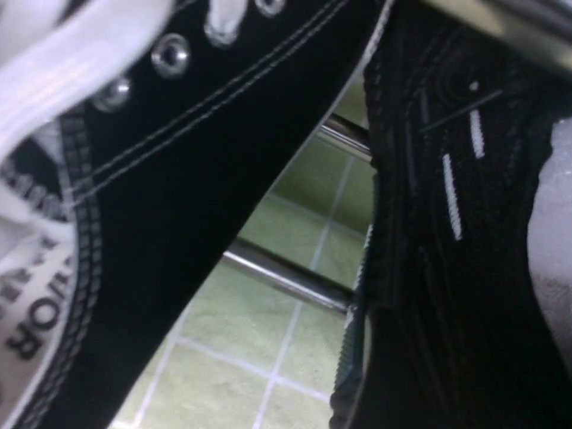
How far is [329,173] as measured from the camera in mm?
261

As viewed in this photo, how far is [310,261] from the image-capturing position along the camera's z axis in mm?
248

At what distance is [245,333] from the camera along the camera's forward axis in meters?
0.231

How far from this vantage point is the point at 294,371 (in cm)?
23.3

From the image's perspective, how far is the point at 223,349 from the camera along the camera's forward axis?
22.6 cm

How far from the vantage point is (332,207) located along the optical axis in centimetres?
25.8

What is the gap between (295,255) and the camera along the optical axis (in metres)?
0.247

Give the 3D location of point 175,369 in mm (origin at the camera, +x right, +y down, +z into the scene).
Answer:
(-45, 64, 220)

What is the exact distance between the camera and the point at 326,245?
9.91 inches

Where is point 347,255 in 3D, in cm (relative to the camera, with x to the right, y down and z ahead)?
(2.9, 1.9, 25.4)

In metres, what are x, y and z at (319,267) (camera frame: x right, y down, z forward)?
(0.015, 0.025, 0.248)

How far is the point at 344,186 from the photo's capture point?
0.860ft

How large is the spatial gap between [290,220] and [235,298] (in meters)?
0.045
